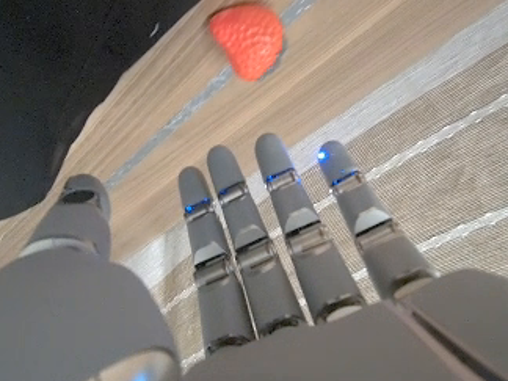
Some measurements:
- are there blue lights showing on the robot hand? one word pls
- Yes
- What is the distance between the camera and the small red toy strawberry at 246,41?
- 8.9in
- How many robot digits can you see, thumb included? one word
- Five
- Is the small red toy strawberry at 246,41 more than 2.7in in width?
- No
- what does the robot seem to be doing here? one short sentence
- It seems to be reaching out to pick up the red object on the table.
